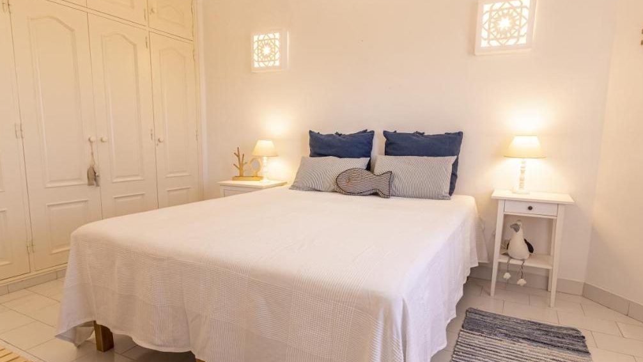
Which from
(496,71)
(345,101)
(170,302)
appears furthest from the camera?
(345,101)

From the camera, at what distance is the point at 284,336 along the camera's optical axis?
1261mm

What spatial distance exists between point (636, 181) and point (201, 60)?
405 centimetres

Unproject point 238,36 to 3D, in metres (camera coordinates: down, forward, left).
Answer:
(-1.50, 3.97, 0.86)

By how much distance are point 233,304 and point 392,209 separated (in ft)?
4.00

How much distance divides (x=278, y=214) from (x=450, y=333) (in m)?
1.21

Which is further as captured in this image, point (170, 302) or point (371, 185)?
point (371, 185)

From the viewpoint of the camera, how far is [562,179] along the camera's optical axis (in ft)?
8.88

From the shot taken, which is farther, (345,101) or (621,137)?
(345,101)

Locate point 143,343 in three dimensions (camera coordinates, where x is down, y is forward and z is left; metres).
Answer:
(0.70, 1.61, 0.76)

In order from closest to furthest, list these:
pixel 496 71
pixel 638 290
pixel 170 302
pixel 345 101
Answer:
1. pixel 170 302
2. pixel 638 290
3. pixel 496 71
4. pixel 345 101

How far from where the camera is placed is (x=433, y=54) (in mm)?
3043

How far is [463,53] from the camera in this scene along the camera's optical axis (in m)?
2.94

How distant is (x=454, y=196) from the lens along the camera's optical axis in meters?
2.88

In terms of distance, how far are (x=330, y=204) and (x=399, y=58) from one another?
153cm

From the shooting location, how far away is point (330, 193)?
2921 millimetres

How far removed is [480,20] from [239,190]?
2.50 meters

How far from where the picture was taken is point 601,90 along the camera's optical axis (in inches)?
101

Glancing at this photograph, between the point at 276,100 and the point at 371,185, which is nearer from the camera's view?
the point at 371,185

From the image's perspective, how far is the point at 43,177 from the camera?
114 inches

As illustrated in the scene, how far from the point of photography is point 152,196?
3744 mm

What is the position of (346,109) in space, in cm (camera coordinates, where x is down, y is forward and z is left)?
(-66, 344, -23)

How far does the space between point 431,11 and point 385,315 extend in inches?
107
